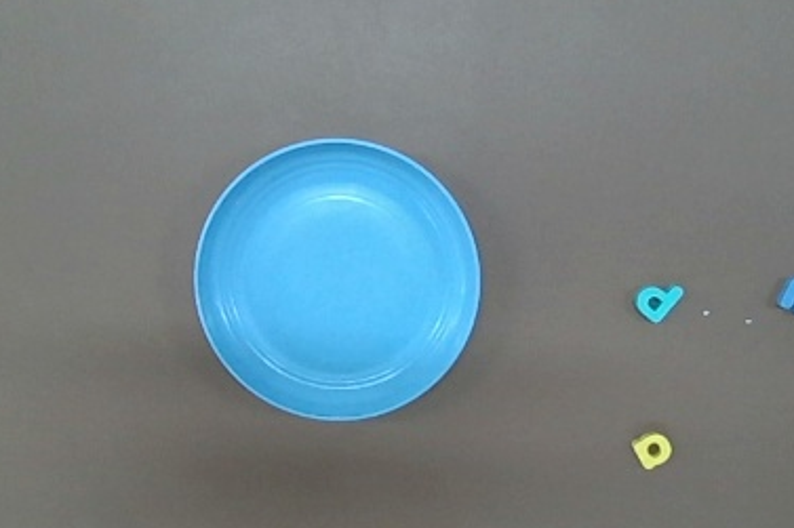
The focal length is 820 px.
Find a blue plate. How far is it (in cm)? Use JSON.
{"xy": [340, 280], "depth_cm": 58.2}
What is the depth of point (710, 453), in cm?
61.4
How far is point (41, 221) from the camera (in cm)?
57.9
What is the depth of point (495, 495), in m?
0.62
